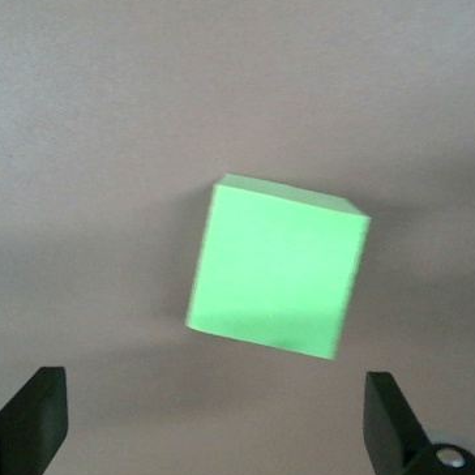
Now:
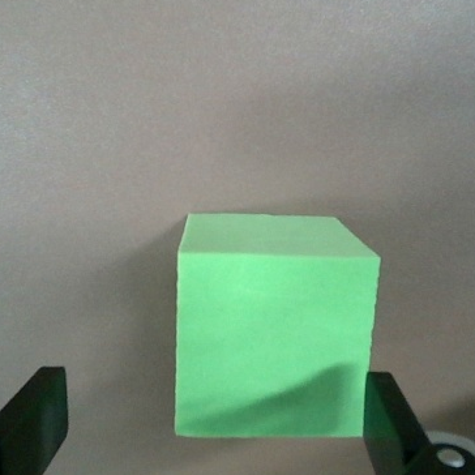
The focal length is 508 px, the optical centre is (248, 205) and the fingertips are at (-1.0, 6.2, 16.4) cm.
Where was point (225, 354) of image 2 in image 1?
[239, 269]
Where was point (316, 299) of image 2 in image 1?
[315, 240]
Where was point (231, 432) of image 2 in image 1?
[233, 335]
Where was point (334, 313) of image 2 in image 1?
[327, 254]
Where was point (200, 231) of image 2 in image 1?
[234, 180]
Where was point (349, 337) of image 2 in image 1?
[334, 274]
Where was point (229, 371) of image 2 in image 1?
[239, 284]
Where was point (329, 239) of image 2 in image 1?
[333, 203]
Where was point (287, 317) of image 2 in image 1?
[290, 251]
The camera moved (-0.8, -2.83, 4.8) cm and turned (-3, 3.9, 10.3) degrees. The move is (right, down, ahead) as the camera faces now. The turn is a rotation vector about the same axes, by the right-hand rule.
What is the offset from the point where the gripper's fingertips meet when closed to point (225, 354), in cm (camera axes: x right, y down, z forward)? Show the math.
In image 1: (239, 269)
Lens distortion: small
Corrected for the turn = (239, 269) rotated by (3, -3.9, -10.3) degrees = (214, 246)
Disparity in y = 246 - 354 = -108 px
Pixels from centre = 246 - 205 = 41 px
Depth = (focal length × move down - pixels from centre × move ahead) / disparity = (508 × (-2.83) - 41 × 4.8) / (-108) = (-1437.64 - 196.8) / (-108) = -1634.44 / (-108) = 15.1 cm
Right of the camera = (x - centre x) × depth / focal length = (225 - 248) × 15.1 / 508 = -0.7 cm
Down from the camera = (y - centre y) × depth / focal length = (354 - 205) × 15.1 / 508 = 4.4 cm
Offset = (right, down, depth) - fingertips = (-0.7, 4.4, 15.1) - (-1.0, 6.2, 16.4) = (0.3, -1.8, -1.3) cm
Would the fingertips close on that exact spot? no
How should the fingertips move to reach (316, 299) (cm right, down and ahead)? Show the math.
In image 1: (315, 240)
Lens distortion: small
Corrected for the turn = (315, 240) rotated by (3, -3.9, -10.3) degrees = (283, 204)
Disparity in y = 204 - 299 = -95 px
Pixels from centre = 204 - 205 = -1 px
Depth = (focal length × move down - pixels from centre × move ahead) / disparity = (508 × (-2.83) - (-1) × 4.8) / (-95) = (-1437.64 - (-4.8)) / (-95) = -1432.84 / (-95) = 15.1 cm
Right of the camera = (x - centre x) × depth / focal length = (316 - 248) × 15.1 / 508 = 2.0 cm
Down from the camera = (y - centre y) × depth / focal length = (299 - 205) × 15.1 / 508 = 2.8 cm
Offset = (right, down, depth) - fingertips = (2.0, 2.8, 15.1) - (-1.0, 6.2, 16.4) = (3.0, -3.4, -1.3) cm
Would the fingertips close on that exact spot? no
